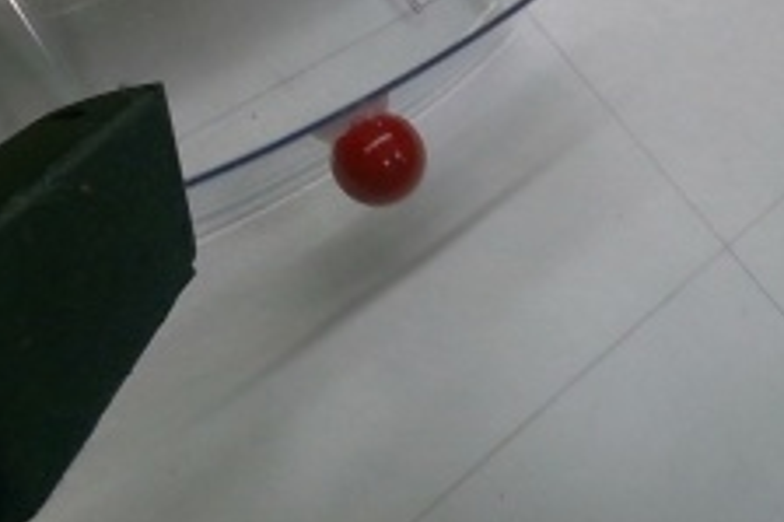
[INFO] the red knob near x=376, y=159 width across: 1.6 cm.
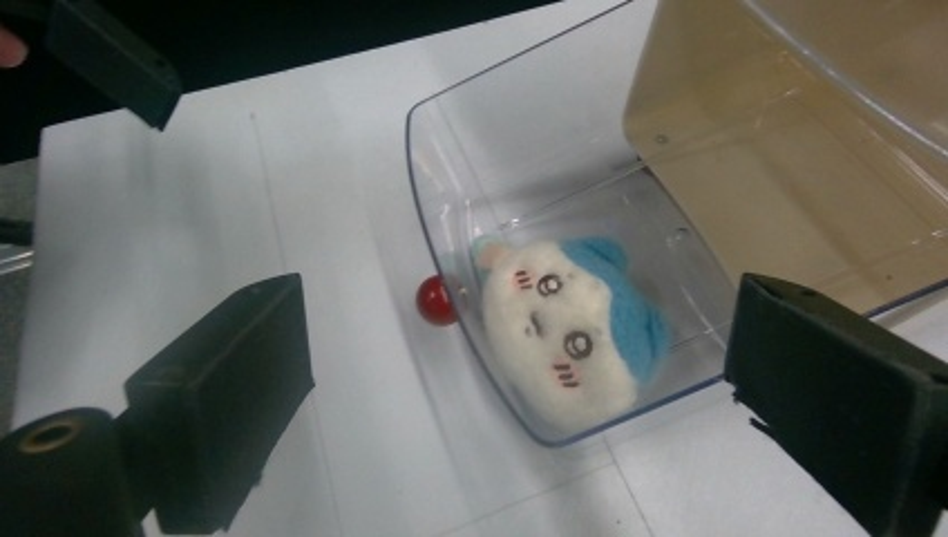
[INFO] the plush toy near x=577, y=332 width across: 5.4 cm.
